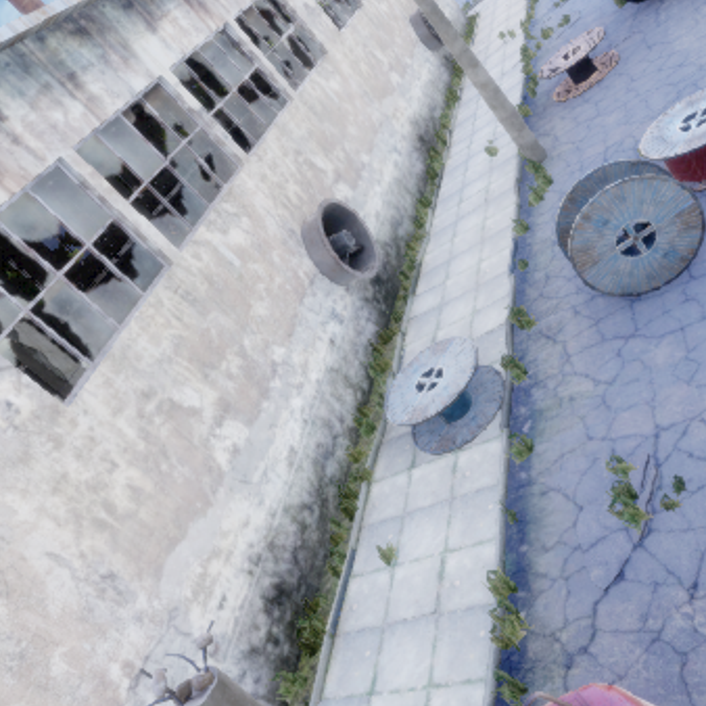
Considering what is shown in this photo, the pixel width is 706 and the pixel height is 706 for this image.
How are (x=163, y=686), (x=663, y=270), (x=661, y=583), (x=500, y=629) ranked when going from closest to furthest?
1. (x=163, y=686)
2. (x=661, y=583)
3. (x=500, y=629)
4. (x=663, y=270)

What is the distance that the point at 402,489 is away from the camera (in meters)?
12.2

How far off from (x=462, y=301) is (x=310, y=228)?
3.96m

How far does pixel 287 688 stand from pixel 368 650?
151 cm

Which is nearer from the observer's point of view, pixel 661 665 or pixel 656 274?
pixel 661 665

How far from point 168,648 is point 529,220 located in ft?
39.2

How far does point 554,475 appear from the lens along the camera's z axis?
395 inches

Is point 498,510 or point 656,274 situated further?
point 656,274

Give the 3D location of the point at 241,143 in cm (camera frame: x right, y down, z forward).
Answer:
(-768, -1442, 4474)

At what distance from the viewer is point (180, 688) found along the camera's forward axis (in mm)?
4301

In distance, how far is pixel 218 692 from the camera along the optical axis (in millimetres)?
4275

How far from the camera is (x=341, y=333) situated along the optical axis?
1550 centimetres

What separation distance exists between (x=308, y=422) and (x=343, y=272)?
13.5 feet

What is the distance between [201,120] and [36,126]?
173 inches

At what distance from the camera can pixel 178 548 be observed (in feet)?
33.1

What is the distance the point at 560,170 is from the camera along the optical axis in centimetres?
1669

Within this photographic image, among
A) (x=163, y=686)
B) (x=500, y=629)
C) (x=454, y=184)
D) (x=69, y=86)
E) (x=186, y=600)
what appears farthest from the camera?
(x=454, y=184)

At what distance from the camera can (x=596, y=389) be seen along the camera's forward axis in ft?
34.9

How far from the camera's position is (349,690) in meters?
9.90

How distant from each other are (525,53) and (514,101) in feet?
10.2

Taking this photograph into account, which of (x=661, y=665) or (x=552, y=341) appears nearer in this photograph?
(x=661, y=665)

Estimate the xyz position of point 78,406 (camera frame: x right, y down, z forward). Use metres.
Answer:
(-4.03, 0.76, 9.70)

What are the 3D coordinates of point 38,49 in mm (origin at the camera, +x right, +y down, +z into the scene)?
(-5748, -5565, 11747)
